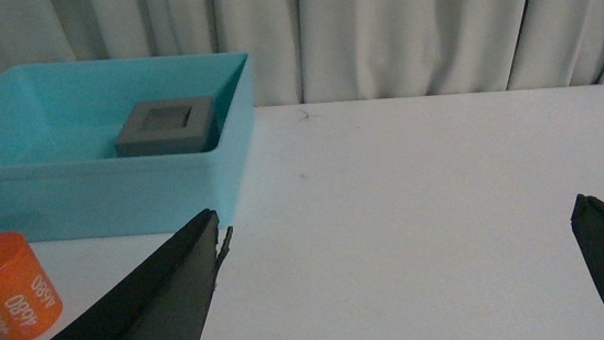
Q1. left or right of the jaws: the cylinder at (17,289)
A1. left

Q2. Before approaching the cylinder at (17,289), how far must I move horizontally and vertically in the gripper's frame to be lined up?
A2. left 25.7 centimetres / down 21.2 centimetres

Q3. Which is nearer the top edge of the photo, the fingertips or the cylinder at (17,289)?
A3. the fingertips

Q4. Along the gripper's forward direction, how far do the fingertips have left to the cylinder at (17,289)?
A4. around 14.4 centimetres

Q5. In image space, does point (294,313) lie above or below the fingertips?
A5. below

